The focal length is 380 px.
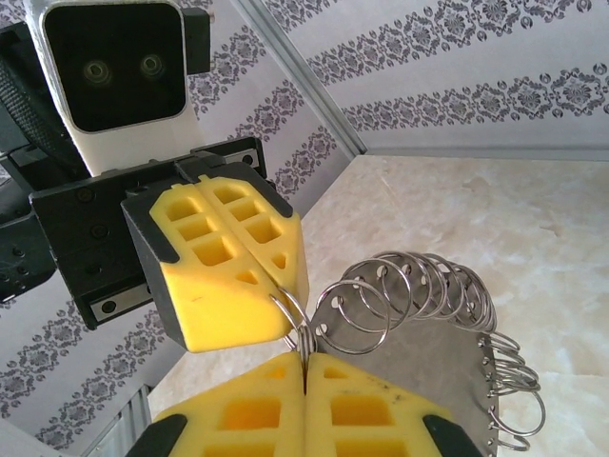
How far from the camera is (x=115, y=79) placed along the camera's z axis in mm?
126

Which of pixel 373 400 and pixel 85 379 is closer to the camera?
pixel 373 400

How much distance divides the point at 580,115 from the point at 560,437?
1.280 feet

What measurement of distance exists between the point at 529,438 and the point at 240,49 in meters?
0.786

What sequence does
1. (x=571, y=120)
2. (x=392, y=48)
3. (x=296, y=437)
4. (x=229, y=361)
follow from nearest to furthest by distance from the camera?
(x=296, y=437)
(x=571, y=120)
(x=392, y=48)
(x=229, y=361)

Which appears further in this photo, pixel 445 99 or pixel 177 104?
pixel 445 99

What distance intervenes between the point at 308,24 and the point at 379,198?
1.170 ft

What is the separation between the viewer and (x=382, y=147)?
34.18 inches

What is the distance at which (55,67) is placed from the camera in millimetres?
114

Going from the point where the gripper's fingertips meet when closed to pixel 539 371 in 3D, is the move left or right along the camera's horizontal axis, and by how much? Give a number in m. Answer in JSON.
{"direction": "right", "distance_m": 0.219}

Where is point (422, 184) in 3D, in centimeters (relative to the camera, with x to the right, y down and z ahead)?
(20.7, -8.5, 65.5)

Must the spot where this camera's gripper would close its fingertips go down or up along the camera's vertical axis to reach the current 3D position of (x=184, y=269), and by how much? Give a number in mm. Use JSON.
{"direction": "up", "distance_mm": 24}

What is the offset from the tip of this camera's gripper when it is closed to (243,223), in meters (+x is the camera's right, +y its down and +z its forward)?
(-0.022, -0.038, 0.034)

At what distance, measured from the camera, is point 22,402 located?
703mm

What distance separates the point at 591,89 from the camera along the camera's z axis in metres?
0.444

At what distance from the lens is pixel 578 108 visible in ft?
1.550

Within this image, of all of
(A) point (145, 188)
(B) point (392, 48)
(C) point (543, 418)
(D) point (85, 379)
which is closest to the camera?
(A) point (145, 188)

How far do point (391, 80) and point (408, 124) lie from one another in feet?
0.331

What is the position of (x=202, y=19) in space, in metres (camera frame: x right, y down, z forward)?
(-0.038, -0.079, 0.139)

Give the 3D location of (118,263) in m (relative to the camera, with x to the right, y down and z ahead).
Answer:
(-0.077, 0.013, 0.154)

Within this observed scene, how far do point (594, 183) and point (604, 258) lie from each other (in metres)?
0.114

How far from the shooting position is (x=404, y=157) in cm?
75.3

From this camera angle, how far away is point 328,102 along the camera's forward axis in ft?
2.815

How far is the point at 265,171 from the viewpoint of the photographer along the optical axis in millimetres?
194

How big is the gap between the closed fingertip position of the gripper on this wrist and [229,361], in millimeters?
619

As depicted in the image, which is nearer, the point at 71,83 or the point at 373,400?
the point at 373,400

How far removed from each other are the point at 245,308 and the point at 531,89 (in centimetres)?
54.7
